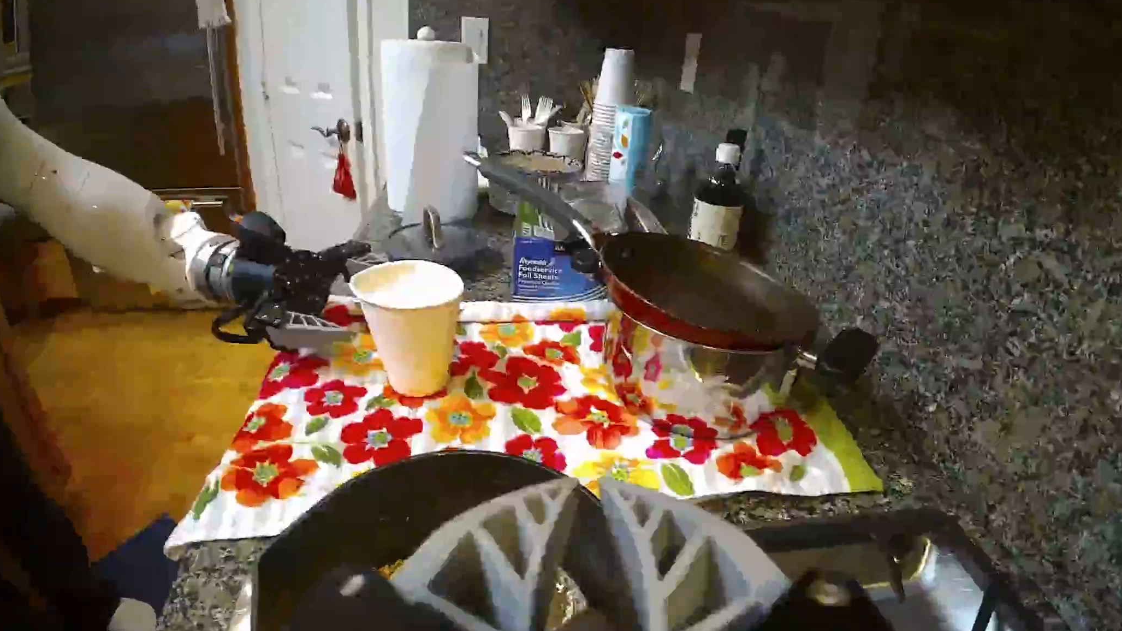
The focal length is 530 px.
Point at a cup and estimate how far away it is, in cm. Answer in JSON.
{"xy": [415, 327], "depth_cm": 43.8}
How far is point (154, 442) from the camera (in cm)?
155.0
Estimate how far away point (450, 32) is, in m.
1.298
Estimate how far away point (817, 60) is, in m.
0.625
